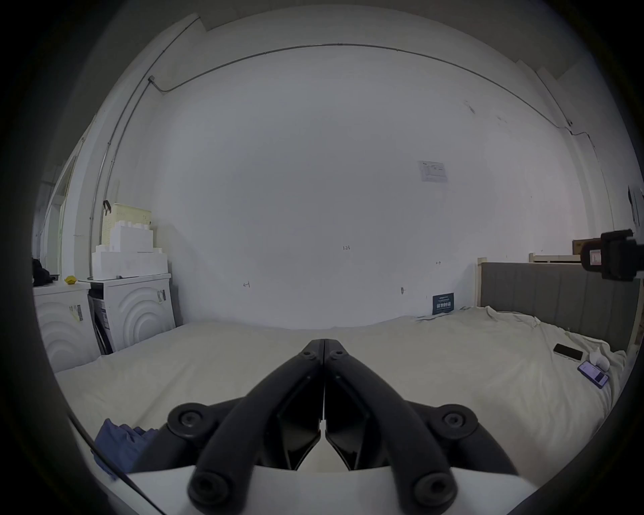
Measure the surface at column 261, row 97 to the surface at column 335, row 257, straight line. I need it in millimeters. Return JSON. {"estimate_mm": 1450}
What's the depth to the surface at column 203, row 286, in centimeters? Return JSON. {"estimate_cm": 116.6}
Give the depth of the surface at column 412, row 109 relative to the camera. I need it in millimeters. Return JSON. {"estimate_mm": 1097}
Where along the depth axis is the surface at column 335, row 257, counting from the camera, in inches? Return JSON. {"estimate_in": 44.2}
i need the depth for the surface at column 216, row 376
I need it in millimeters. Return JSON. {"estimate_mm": 502}
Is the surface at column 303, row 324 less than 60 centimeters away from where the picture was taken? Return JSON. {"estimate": false}
